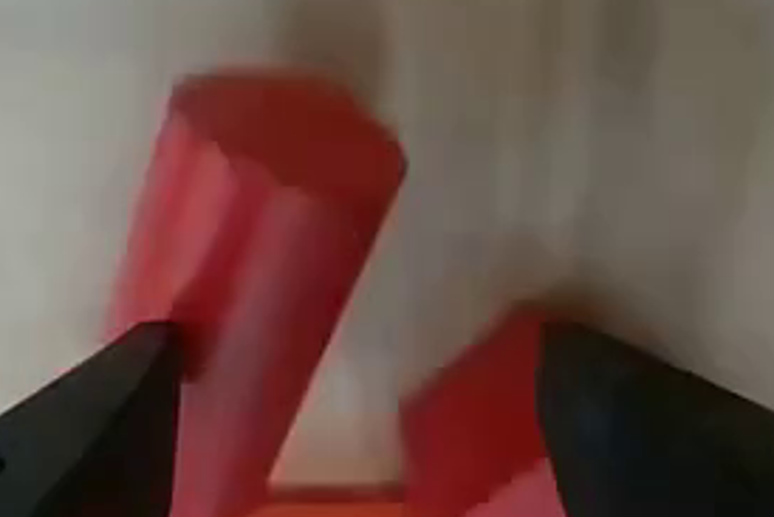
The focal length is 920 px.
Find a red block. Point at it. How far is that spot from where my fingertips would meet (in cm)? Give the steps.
Where the fingertips would meet: pixel (356, 368), depth: about 11.0 cm
Red block: pixel (278, 168), depth: about 10.6 cm
Forward = object depth - fingertip depth = 10.6 - 11.0 = -0.4 cm
Right of the fingertips: about -0.9 cm
Down from the fingertips: about -2.4 cm
Total distance = sqrt(forward^2 + right^2 + down^2) = sqrt((-0.4)^2 + (-0.9)^2 + (-2.4)^2) = 2.6 cm
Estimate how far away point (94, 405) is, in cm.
8.2
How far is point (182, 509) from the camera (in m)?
0.12
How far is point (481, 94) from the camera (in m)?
0.13
